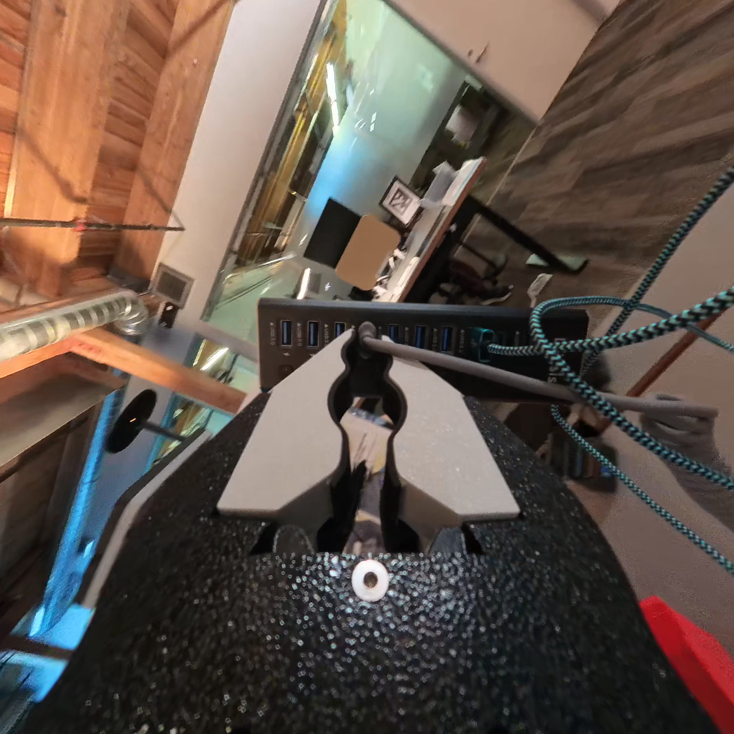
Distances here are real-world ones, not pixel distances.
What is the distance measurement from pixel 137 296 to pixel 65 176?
0.920 m

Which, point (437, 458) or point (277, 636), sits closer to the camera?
point (277, 636)

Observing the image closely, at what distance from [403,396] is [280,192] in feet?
13.481

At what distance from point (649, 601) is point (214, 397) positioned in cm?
302.0

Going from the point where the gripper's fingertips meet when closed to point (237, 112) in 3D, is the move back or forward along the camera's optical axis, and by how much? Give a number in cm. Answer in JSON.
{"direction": "forward", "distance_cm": 292.7}

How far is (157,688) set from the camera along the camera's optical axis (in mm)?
39

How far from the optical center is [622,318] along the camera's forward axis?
0.192 m

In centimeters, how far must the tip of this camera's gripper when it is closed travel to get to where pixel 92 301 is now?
300.1

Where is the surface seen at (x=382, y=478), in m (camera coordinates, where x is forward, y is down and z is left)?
(0.518, 0.187, -0.026)

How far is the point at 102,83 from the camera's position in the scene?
1975 mm

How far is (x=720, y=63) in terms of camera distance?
1.571 m

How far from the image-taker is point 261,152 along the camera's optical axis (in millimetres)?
3227

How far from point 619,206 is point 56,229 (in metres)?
3.744

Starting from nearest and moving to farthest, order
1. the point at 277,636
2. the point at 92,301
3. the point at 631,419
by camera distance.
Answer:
the point at 277,636
the point at 631,419
the point at 92,301

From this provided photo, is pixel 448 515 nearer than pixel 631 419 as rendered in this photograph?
Yes

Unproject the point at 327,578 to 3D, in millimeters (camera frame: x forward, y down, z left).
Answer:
(50, 34, 6)

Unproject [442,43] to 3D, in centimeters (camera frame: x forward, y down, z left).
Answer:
(296.7, -311.8, -72.4)

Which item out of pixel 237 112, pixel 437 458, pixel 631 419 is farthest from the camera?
pixel 237 112

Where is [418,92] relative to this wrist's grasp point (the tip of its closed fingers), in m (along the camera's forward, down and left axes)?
(3.026, -2.819, -0.530)

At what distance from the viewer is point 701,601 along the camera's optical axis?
14.40 inches

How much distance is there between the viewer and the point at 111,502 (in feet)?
14.644

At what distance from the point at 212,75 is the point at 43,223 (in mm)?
2261

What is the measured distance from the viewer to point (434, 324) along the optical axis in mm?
152

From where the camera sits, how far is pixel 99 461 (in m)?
3.588

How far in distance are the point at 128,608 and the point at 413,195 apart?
277.7 cm

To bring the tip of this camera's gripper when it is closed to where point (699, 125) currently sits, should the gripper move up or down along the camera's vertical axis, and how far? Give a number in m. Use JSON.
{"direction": "up", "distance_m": 1.178}

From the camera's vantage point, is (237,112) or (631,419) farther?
(237,112)
